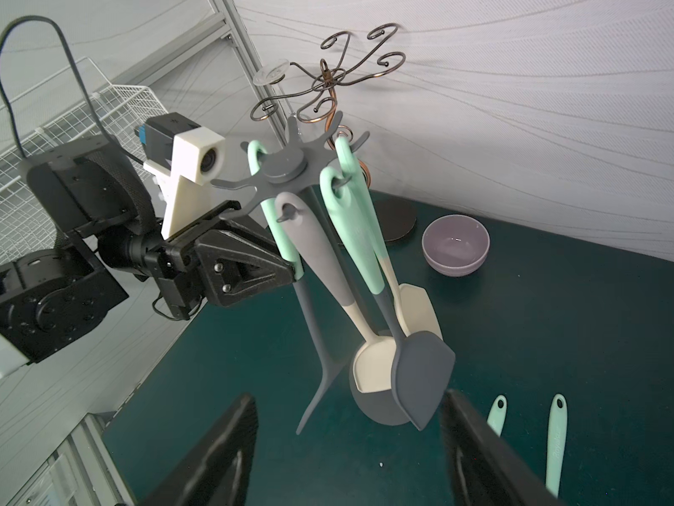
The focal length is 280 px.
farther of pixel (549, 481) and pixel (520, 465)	Pixel (549, 481).
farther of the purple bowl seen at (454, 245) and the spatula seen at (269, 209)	The purple bowl.
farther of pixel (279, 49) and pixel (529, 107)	Pixel (279, 49).
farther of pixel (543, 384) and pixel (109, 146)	Pixel (543, 384).
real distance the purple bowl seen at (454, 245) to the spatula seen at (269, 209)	45.4 centimeters.
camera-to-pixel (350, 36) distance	48.5 centimeters.
